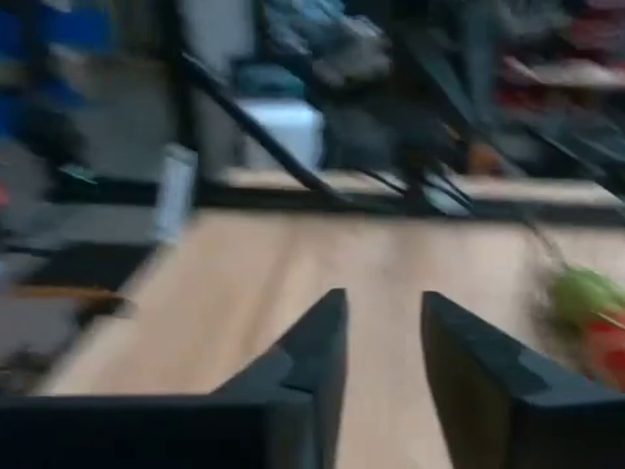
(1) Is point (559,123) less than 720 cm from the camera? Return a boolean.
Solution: true
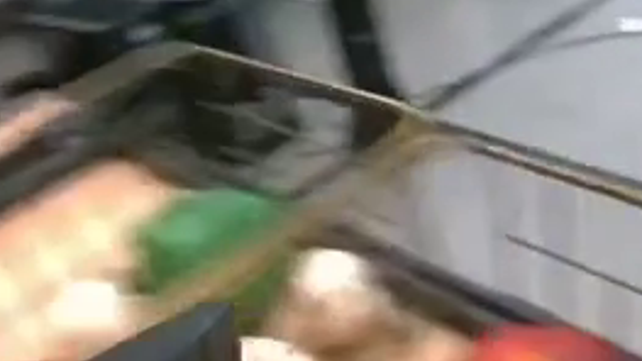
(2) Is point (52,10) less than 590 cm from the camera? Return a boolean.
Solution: true
